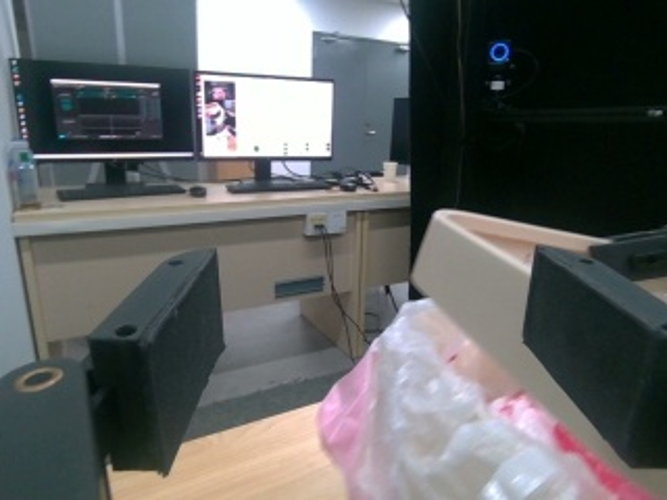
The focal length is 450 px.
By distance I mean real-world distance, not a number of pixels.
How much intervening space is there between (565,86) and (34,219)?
160.5cm

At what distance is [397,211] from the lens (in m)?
1.844

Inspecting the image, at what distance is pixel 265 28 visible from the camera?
14.187ft

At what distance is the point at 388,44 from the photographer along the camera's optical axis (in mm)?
5047

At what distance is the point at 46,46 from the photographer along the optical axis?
178.9 centimetres

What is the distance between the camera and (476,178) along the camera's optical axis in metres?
1.586

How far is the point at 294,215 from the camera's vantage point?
5.394 ft

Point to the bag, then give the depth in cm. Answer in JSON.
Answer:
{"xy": [428, 417], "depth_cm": 16.2}

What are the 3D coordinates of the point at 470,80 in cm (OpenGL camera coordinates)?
(44.7, 55.7, -148.3)

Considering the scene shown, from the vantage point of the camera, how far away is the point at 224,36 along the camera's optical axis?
4130 mm

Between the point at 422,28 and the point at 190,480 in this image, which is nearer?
the point at 190,480

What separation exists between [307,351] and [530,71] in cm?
138.3

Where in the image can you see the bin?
(478, 259)

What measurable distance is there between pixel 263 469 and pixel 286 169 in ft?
5.550

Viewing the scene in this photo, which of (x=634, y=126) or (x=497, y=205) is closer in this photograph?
(x=634, y=126)

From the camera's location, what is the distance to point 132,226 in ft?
4.507

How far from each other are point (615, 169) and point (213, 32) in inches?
149.98

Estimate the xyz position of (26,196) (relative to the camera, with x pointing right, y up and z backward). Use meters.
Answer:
(-0.906, 0.156, -1.306)

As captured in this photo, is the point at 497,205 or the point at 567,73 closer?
the point at 567,73
